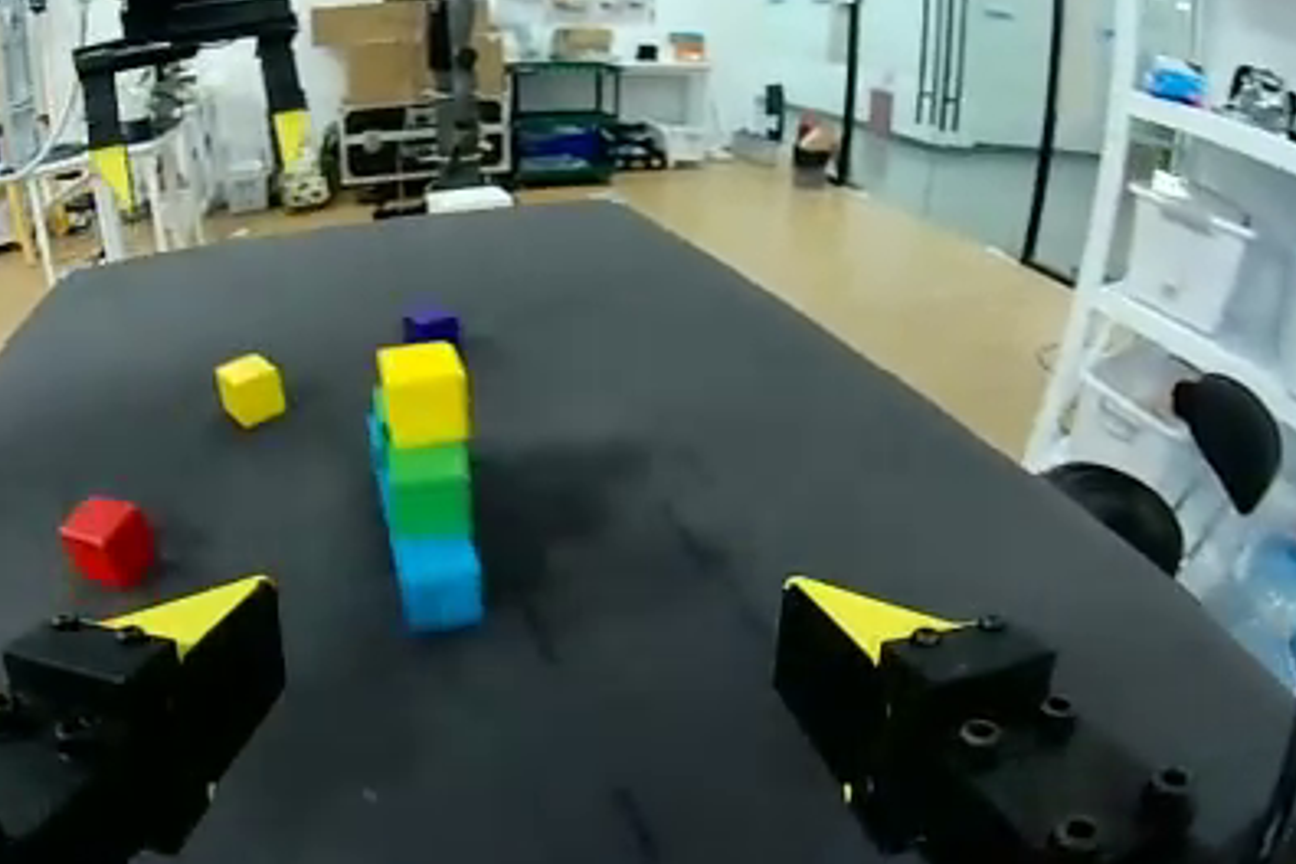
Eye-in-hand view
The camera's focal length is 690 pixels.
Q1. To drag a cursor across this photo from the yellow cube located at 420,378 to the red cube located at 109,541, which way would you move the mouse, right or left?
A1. Left

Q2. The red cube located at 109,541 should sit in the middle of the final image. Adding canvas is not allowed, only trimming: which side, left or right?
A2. Right

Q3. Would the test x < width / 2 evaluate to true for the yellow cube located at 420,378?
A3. Yes

